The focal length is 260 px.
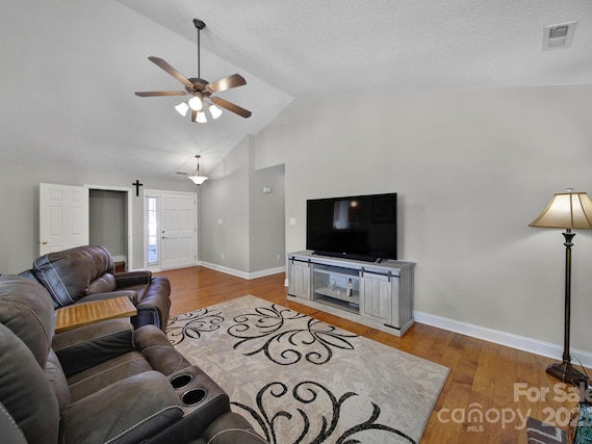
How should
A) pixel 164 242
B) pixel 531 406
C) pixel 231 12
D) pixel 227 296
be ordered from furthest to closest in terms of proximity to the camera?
pixel 164 242 → pixel 227 296 → pixel 231 12 → pixel 531 406

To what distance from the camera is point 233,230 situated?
5.84 m

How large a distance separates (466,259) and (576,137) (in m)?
1.43

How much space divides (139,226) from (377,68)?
19.2 feet

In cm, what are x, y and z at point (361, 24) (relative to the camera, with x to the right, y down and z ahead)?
(53, -162, 213)

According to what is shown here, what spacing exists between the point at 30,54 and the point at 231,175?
344 centimetres

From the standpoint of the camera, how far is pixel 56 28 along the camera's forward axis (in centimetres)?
276

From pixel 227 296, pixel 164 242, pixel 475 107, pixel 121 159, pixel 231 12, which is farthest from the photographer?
pixel 164 242

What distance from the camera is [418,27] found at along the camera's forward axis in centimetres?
205

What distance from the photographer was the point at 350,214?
3557 millimetres

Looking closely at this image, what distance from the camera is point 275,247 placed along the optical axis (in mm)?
5967

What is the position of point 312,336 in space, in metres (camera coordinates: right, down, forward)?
(0.17, 1.25, 2.84)

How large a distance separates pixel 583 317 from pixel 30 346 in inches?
151

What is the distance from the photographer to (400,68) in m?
2.71

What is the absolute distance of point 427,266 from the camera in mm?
3181

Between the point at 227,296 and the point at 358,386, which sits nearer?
the point at 358,386

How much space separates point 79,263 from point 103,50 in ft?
8.58

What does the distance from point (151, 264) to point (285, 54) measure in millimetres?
5518

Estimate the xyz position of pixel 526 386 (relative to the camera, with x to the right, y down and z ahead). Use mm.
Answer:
(1802, 1286, 2084)

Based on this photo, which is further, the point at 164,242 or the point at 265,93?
the point at 164,242

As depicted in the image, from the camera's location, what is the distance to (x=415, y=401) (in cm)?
188

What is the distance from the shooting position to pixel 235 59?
3.25m

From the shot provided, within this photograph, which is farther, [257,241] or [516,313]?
[257,241]
